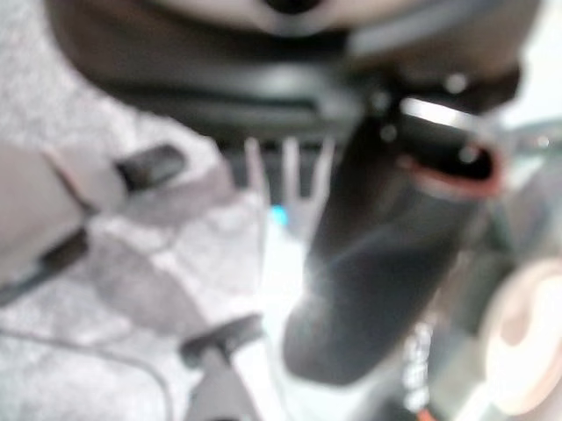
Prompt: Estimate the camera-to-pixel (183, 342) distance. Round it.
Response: 21 in.

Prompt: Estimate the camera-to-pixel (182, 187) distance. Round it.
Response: 20 in.

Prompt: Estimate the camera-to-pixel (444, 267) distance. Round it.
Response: 2 in.

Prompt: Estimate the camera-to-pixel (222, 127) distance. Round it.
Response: 3 in.

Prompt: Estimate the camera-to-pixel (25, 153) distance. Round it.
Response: 7 in.

